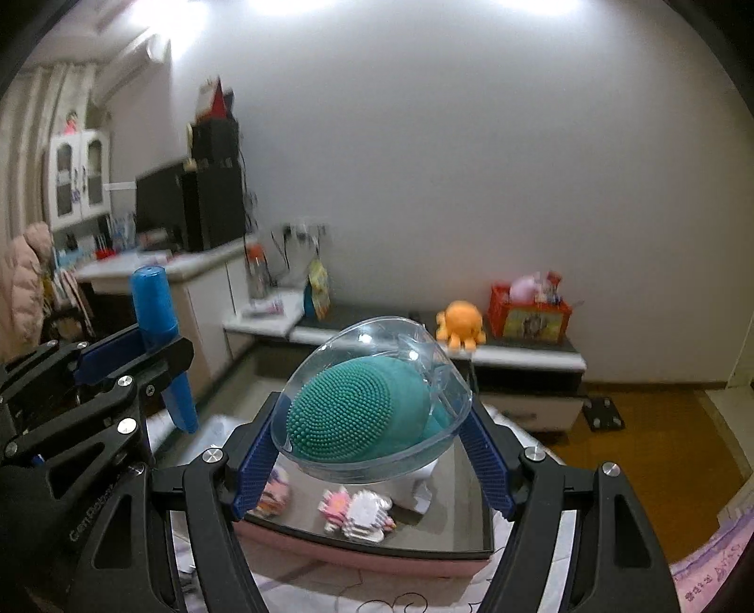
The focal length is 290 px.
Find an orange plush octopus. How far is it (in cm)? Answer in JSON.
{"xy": [461, 325], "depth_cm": 98.6}
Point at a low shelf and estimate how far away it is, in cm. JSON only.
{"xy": [528, 354], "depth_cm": 95.8}
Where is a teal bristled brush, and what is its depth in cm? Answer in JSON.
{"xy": [344, 410], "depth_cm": 8.6}
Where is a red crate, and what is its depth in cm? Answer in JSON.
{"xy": [528, 310], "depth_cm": 99.7}
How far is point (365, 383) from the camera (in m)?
0.090
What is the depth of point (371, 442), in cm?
8.2
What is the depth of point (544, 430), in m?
1.006
